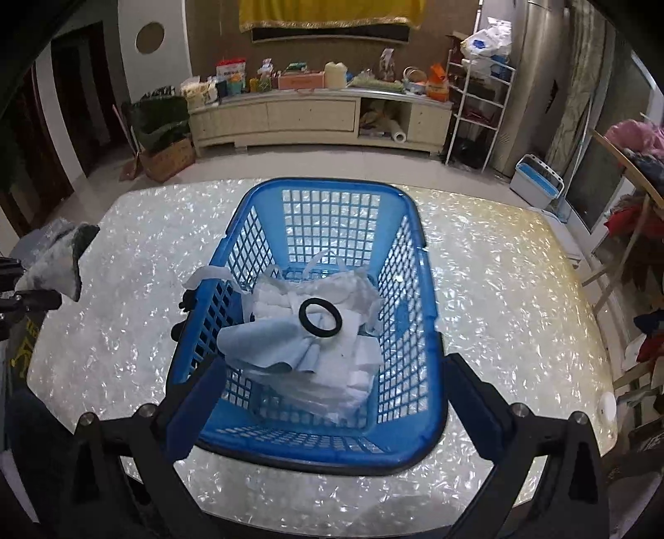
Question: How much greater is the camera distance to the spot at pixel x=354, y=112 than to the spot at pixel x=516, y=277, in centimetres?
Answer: It's 93.0 cm deeper.

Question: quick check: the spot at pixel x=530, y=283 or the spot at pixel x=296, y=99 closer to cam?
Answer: Looks like the spot at pixel x=530, y=283.

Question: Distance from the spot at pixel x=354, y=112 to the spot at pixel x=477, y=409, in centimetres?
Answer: Straight line: 161.7 cm.

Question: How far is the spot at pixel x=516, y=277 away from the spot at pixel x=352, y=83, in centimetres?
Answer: 143.3 cm or so.

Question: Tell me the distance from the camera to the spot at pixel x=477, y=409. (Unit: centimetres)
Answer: The depth is 7.0 cm.

